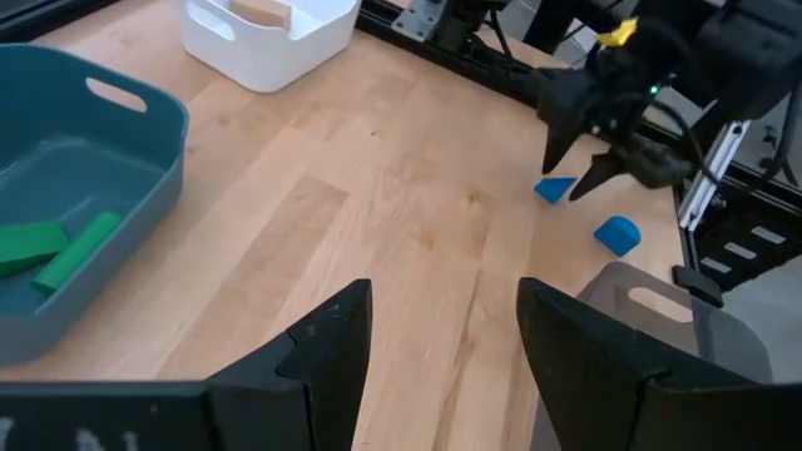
What's the horizontal offset of the blue block near 617,233 from the tool tip in this view?
A. 21.3 centimeters to the left
B. 21.3 centimeters to the right
=> B
Straight-line distance, gripper fingertips to the white bin near 263,55?
A. 25.8 centimeters
B. 78.5 centimeters
C. 54.2 centimeters
D. 37.4 centimeters
=> D
Should the end effector go left or right so it's aligned with the teal bin near 90,150?
A. right
B. left
=> B
What is the remaining forward travel for the fingers to reach the blue block near 617,233?
A. 30.3 centimeters
B. 51.6 centimeters
=> A
How much higher or lower than the tool line is the teal bin near 90,150, as seen by the wrist camera?
=> 0.3 centimeters up
